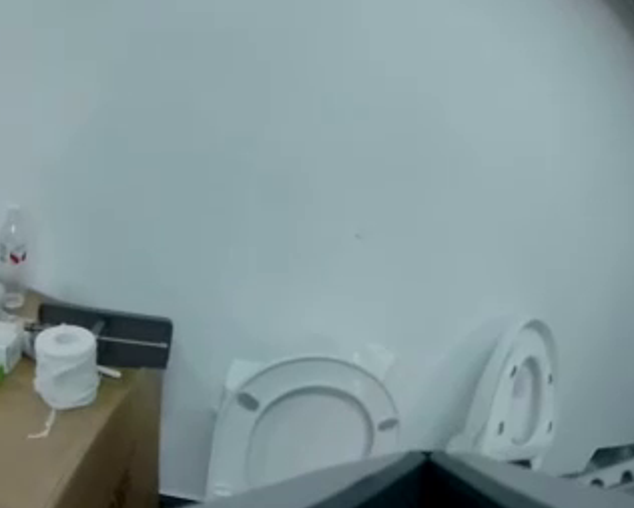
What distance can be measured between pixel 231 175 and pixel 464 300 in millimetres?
751

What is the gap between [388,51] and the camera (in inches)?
30.84

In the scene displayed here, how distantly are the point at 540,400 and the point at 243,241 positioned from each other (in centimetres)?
109.0

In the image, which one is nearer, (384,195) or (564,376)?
(384,195)

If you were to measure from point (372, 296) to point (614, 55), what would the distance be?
60.97 inches

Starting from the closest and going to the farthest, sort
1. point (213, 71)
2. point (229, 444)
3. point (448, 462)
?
point (448, 462)
point (229, 444)
point (213, 71)

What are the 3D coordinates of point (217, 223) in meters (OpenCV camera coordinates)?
(-0.244, -0.076, 0.782)

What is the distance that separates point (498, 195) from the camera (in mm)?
846

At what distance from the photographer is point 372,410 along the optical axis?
528 mm

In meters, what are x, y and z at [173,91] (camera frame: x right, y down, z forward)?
(-0.371, -0.403, 0.747)

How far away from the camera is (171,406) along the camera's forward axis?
0.808m

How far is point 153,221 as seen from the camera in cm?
76.7

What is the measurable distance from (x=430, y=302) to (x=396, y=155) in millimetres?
438

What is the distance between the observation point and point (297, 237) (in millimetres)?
803

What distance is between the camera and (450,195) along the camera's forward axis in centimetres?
83.3

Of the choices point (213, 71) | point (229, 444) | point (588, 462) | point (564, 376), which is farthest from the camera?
point (588, 462)

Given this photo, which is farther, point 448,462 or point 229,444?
point 229,444

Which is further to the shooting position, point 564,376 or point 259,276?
point 564,376

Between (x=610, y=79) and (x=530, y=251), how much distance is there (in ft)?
3.086

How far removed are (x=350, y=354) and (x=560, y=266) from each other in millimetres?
864

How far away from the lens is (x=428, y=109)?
80.5cm

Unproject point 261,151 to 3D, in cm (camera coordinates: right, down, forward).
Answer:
(-14.1, -25.2, 77.8)

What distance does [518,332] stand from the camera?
0.786m
